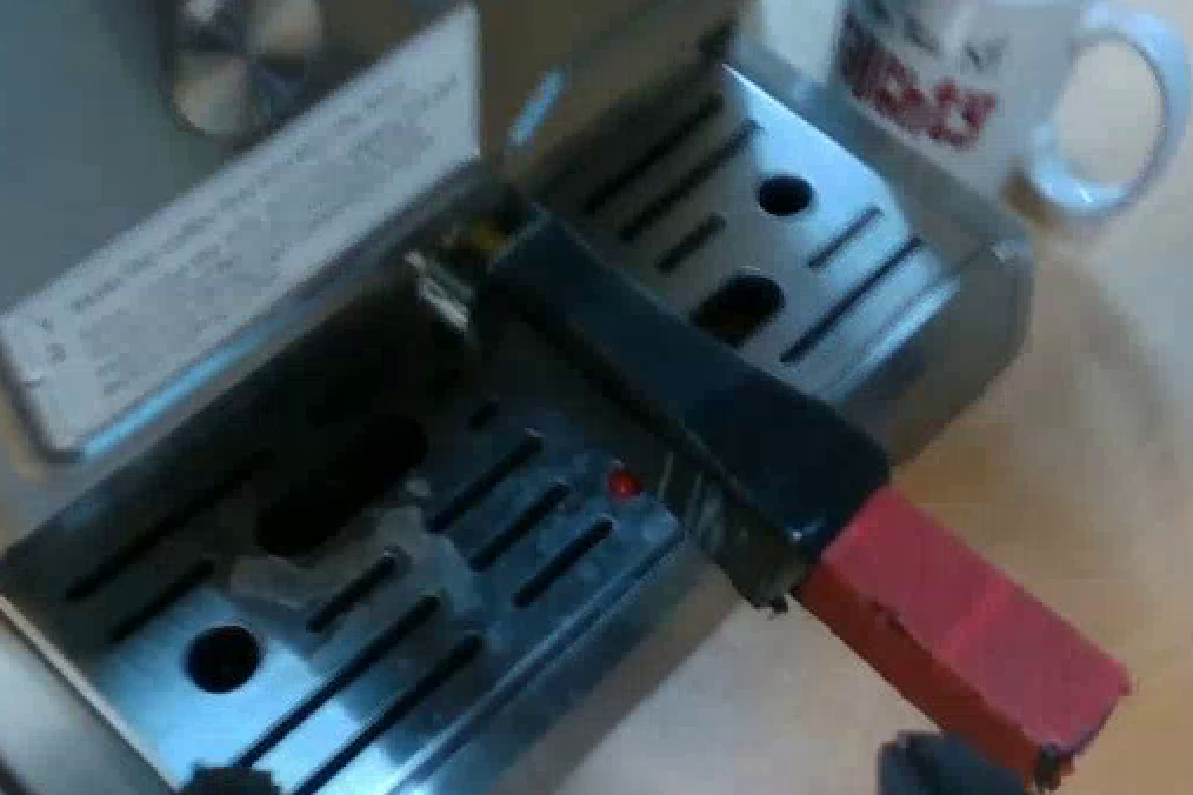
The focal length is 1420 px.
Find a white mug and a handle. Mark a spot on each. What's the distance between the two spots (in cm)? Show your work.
White mug: pixel (965, 34), depth: about 44.4 cm
Handle: pixel (1081, 198), depth: about 50.1 cm
Gap in the image plane: about 6.8 cm
Depth gap = 50.1 - 44.4 = 5.7 cm
Total distance = sqrt(gap in the image plane^2 + depth gap^2) = sqrt(6.8^2 + 5.7^2) = 8.9 cm
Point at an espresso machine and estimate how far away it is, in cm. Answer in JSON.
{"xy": [161, 222], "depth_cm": 15.8}
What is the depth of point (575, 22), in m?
0.195
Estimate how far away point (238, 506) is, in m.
0.375
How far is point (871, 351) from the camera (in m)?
0.410
